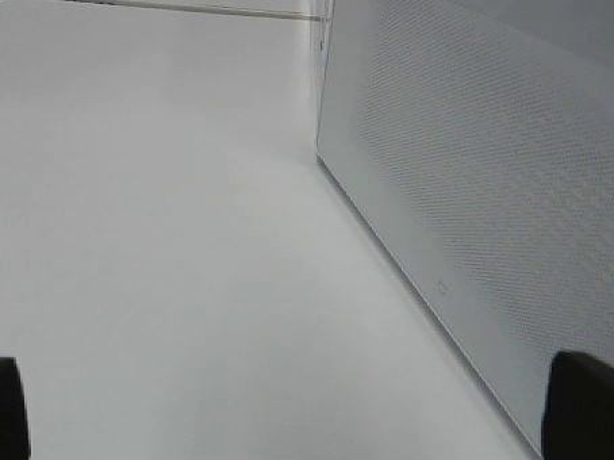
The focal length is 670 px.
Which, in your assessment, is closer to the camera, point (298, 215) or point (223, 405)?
point (223, 405)

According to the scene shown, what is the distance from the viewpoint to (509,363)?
1.302 ft

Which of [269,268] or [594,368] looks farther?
[269,268]

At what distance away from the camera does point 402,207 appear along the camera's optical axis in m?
0.45

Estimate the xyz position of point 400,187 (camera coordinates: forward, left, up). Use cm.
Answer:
(44.4, -6.2, 2.8)

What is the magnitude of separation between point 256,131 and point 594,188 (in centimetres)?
33.2

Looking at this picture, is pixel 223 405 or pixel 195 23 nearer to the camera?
pixel 223 405

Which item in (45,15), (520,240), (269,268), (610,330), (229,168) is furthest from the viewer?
(45,15)

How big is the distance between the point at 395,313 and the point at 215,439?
0.483 ft

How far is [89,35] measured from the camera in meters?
0.65

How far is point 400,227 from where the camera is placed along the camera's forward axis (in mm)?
463

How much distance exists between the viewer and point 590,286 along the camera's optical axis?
1.027 ft

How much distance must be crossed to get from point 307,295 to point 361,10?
0.19 meters

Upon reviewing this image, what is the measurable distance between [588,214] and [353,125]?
21.2cm

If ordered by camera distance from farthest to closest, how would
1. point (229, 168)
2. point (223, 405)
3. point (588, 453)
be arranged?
point (229, 168) > point (223, 405) > point (588, 453)

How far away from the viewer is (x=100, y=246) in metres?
0.47

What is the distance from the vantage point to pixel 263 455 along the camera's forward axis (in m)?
0.38

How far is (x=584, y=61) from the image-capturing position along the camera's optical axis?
0.28 meters

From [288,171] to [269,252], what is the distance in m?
0.09

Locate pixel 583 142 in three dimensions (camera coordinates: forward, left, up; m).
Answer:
(0.293, -0.119, 0.038)

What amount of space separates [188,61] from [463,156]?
351 millimetres

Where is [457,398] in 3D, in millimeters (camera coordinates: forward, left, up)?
(414, -92, -103)

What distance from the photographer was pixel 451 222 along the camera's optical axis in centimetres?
40.3
